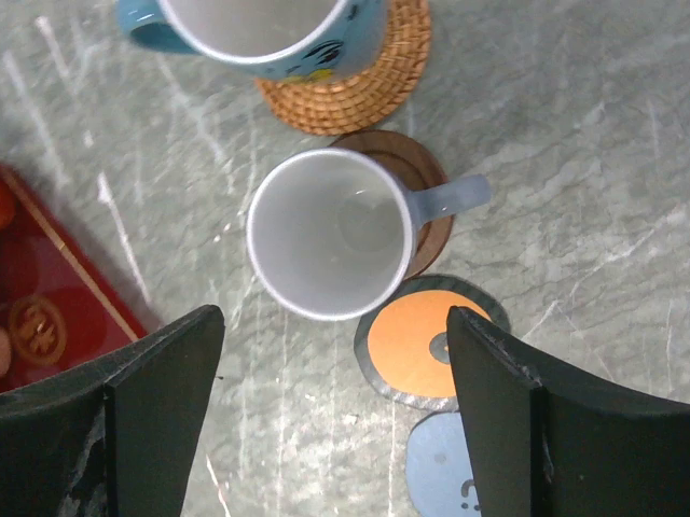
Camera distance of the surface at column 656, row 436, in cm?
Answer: 4.6 centimeters
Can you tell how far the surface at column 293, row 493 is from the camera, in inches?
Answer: 12.7 inches
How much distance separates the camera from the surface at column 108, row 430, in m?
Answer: 0.082 meters
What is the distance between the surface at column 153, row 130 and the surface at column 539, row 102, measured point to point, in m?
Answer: 0.237 meters
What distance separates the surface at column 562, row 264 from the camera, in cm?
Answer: 25.1 centimeters
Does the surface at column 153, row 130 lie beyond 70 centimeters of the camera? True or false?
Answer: False
